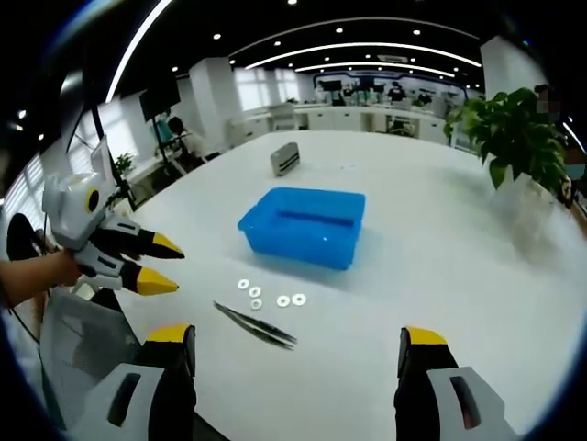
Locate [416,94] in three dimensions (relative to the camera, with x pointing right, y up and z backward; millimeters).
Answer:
(2756, 3199, -2908)

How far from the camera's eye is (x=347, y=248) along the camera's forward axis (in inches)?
8.61

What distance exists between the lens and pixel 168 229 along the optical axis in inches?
15.97

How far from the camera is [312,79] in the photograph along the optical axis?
14.801 ft

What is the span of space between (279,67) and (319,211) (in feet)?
19.936

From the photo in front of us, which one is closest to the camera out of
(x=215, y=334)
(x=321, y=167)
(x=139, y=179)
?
(x=215, y=334)

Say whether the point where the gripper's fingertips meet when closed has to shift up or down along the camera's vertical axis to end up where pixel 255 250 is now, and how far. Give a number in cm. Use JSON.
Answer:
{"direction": "up", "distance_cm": 3.7}

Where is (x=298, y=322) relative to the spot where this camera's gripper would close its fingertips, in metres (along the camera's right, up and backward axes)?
(-0.001, -0.037, -0.077)

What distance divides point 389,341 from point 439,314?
7.5 cm

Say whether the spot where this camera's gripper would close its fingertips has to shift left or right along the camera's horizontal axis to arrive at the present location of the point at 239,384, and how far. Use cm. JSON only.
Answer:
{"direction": "left", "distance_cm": 6.2}

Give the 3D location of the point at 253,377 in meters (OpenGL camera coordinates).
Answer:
(-0.043, -0.145, -0.157)

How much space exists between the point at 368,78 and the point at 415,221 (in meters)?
5.200

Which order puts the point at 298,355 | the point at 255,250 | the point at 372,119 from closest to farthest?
1. the point at 298,355
2. the point at 255,250
3. the point at 372,119

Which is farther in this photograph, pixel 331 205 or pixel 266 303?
pixel 331 205

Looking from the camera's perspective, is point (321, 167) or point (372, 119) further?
point (372, 119)

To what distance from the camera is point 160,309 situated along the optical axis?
9.08 inches

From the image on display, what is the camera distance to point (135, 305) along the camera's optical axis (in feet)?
0.776

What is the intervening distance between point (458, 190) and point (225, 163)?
831 millimetres

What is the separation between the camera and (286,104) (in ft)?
7.913

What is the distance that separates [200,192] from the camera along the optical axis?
0.540 meters

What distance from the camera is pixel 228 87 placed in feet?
10.183

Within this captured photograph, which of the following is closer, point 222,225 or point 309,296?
point 309,296

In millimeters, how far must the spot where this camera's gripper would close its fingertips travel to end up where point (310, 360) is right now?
78

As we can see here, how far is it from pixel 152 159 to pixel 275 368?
9.255 feet

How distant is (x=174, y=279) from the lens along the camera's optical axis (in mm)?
276

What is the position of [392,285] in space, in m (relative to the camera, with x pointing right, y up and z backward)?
(0.121, -0.064, -0.218)

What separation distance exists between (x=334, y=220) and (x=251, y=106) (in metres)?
5.342
